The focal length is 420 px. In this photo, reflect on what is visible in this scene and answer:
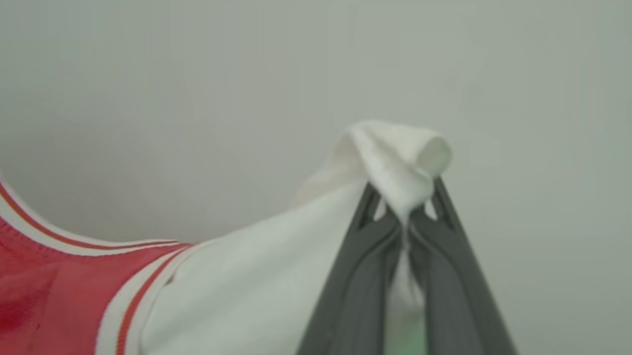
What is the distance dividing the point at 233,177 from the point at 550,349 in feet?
1.037

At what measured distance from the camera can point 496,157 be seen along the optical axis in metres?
0.319

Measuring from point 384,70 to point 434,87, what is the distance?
43 mm

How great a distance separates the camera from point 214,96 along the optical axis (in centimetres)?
35.8

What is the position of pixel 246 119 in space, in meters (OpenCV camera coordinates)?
(-0.056, -0.049, 0.356)

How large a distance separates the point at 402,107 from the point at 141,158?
229 millimetres

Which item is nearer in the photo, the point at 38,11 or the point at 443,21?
the point at 443,21

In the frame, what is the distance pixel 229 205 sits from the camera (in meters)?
0.380

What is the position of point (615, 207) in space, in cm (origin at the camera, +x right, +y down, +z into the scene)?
(24.7, 2.7, 30.6)

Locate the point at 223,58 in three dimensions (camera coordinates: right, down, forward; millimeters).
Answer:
(-74, -97, 349)

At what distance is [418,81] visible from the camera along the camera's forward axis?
320 mm

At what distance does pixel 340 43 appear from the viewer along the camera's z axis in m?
0.327

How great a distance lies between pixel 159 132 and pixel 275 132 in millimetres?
100

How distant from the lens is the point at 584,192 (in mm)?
309

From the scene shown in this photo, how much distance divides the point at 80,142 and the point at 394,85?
0.908 ft

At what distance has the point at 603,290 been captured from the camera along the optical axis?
32.2 centimetres

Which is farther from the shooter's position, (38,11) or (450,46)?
(38,11)

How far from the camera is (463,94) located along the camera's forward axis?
315 mm

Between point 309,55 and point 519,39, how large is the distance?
170mm

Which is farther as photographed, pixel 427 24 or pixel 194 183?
pixel 194 183

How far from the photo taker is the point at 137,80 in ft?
1.217
